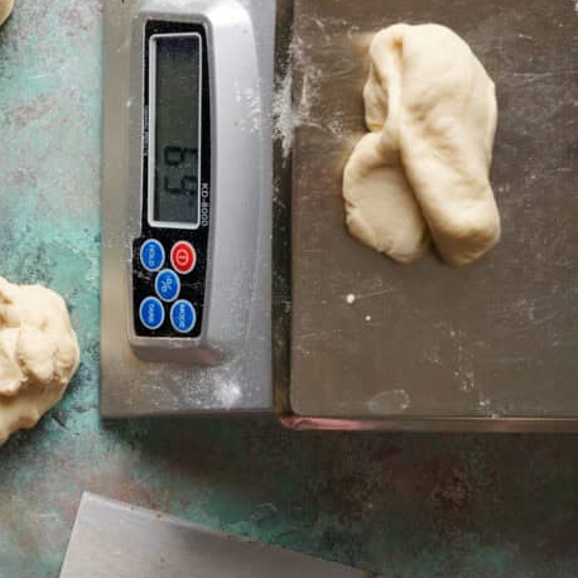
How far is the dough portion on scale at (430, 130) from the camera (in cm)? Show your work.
Endpoints: (412, 23), (411, 262)
Physical size ~ 8.0 cm
Apparent size = sqrt((412 - 411)**2 + (262 - 23)**2) = 239 px
Focal length ~ 2110 px
Depth = focal length * physical size / apparent size = 2110 * 8.0 / 239 = 70.6 cm
